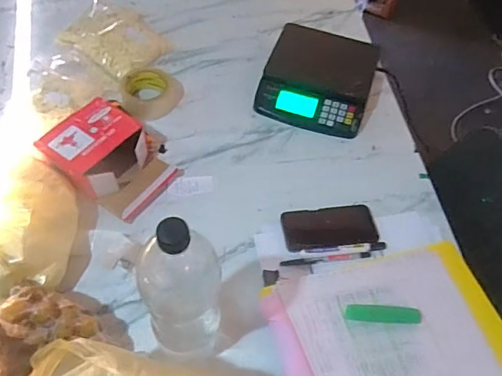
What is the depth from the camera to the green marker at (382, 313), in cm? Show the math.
Edges: (344, 312), (421, 316)
Actual span parallel to the image plane ≈ 11.5 cm
Span in pixels = √((421 − 344)² + (316 − 312)²) = 77 px
Focal length ≈ 470 px
Depth = focal length × actual span / span in pixels = 470 × 11.5 / 77 = 70.2 cm
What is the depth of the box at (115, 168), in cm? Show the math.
Edges: (68, 116), (158, 197)
Actual span parallel to the image plane ≈ 21.1 cm
Span in pixels = √((158 − 68)² + (197 − 116)²) = 121 px
Depth = focal length × actual span / span in pixels = 470 × 21.1 / 121 = 82.0 cm
